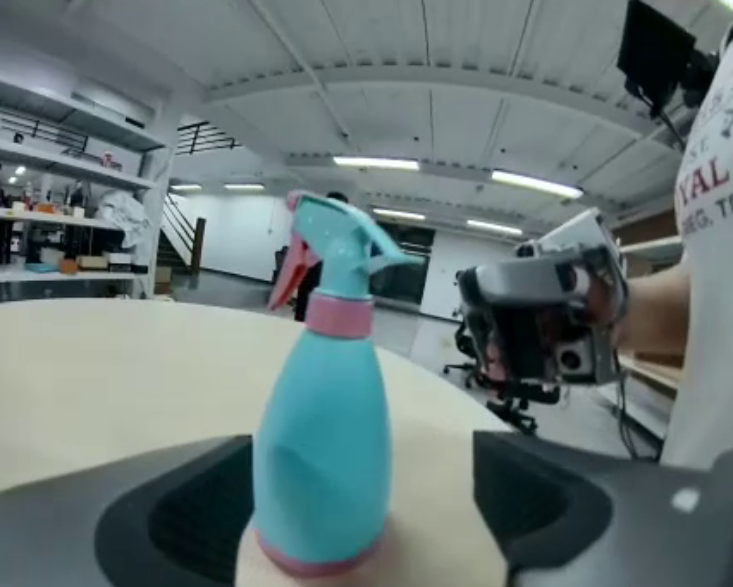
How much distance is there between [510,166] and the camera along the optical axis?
133.99 inches

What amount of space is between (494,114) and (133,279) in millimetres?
4232

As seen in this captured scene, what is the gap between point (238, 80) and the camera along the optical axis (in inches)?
94.71

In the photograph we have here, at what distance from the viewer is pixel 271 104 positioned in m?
2.856

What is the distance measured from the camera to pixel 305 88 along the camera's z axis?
7.663 ft

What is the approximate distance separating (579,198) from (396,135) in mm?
3056

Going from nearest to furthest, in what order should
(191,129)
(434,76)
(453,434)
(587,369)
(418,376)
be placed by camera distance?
1. (587,369)
2. (453,434)
3. (418,376)
4. (434,76)
5. (191,129)

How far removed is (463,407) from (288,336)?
388mm

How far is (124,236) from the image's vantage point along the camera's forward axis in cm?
172.9

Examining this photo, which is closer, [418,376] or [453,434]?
[453,434]

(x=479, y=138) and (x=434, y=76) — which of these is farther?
(x=479, y=138)

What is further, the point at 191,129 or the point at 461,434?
the point at 191,129

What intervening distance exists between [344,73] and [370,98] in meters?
0.537

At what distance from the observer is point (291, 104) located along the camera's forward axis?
9.329 feet

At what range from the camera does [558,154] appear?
2.708 metres

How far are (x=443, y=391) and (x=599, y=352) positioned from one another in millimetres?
278

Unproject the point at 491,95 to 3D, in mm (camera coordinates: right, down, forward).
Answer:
(1122, -1797, 1919)

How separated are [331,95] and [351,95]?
247 mm

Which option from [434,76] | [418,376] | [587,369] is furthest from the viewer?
[434,76]

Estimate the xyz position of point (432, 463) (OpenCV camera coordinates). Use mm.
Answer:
(68, 172, 228)

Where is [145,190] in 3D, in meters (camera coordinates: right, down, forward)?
(-2.226, -1.079, 2.073)

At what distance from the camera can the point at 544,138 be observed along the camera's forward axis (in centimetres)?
252.4

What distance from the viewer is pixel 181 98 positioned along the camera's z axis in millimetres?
2265
